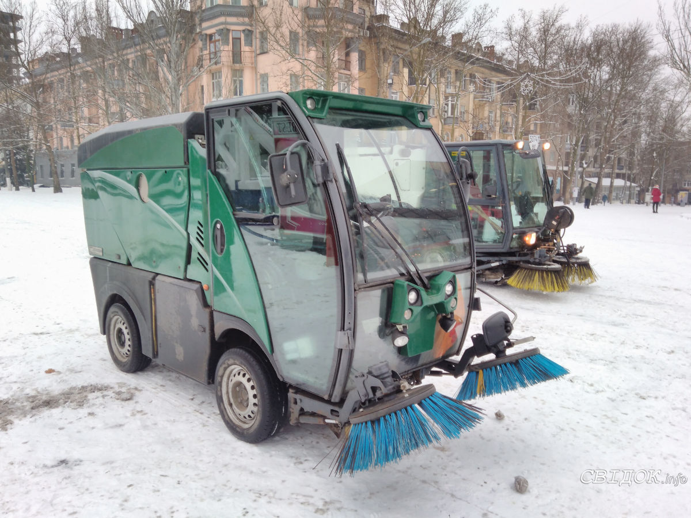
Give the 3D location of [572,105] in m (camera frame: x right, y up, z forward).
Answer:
(18.84, 12.76, 42.62)

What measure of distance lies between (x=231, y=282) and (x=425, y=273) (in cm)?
142

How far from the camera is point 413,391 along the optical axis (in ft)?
10.4

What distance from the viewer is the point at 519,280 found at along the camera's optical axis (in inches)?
340

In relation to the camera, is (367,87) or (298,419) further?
(367,87)

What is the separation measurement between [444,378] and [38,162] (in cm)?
6936

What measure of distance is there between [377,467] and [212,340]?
1768 mm

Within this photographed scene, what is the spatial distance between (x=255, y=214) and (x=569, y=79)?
118 ft

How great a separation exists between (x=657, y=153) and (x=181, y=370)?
57793 millimetres

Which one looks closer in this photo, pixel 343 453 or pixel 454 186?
pixel 343 453

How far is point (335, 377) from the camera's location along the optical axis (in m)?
3.20

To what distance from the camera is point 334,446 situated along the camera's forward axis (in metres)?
3.87

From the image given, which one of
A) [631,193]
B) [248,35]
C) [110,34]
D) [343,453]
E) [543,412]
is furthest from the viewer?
[631,193]

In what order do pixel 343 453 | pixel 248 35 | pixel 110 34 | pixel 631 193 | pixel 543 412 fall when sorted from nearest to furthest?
pixel 343 453, pixel 543 412, pixel 110 34, pixel 248 35, pixel 631 193

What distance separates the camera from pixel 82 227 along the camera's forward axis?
16.0 metres

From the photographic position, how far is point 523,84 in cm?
2842

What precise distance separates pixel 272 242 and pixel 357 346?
0.90m

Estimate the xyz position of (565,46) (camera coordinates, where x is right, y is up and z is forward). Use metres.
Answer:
(14.10, 13.62, 32.91)

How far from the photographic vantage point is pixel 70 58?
33406 mm

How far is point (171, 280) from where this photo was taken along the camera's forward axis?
4430 millimetres

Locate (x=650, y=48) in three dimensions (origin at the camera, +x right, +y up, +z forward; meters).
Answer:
(22.01, 15.19, 37.00)

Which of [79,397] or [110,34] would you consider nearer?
[79,397]

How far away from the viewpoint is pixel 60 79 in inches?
1388
